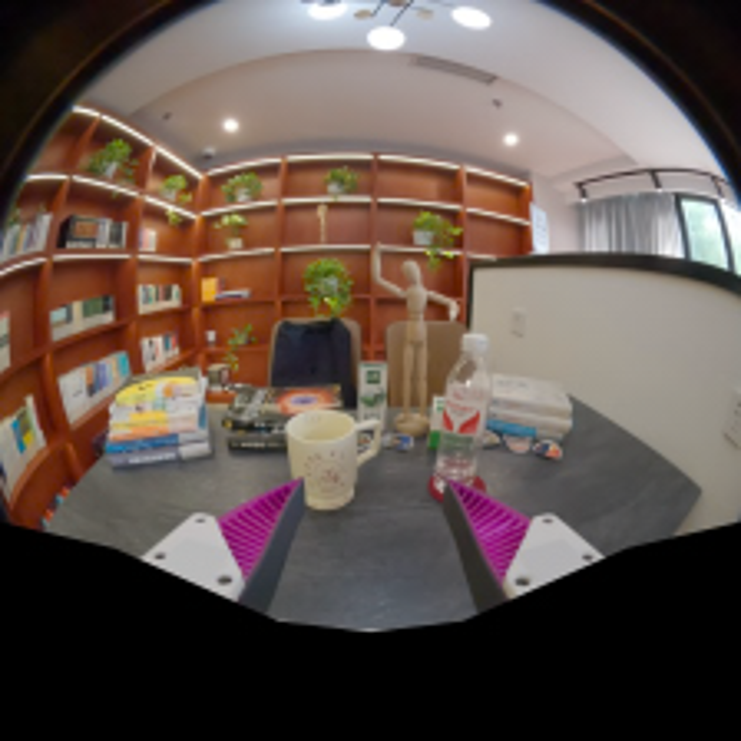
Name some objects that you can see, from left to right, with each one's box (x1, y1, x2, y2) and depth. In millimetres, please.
1. wooden bookshelf: [0, 109, 533, 529]; 2144 mm
2. green potted plant: [215, 212, 248, 251]; 2066 mm
3. green potted plant: [222, 172, 261, 202]; 1939 mm
4. green potted plant: [222, 324, 258, 374]; 2435 mm
5. chair: [268, 318, 361, 407]; 1121 mm
6. white mug: [284, 410, 380, 509]; 316 mm
7. green potted plant: [304, 258, 354, 318]; 2267 mm
8. green potted plant: [324, 165, 357, 198]; 2042 mm
9. green white box: [357, 361, 387, 430]; 535 mm
10. wooden mannequin: [370, 248, 460, 437]; 539 mm
11. chair: [384, 321, 466, 407]; 1221 mm
12. green potted plant: [414, 212, 463, 271]; 2186 mm
13. red coaster: [427, 473, 486, 503]; 390 mm
14. clear plastic bottle: [433, 334, 490, 490]; 324 mm
15. book: [490, 374, 572, 420]; 528 mm

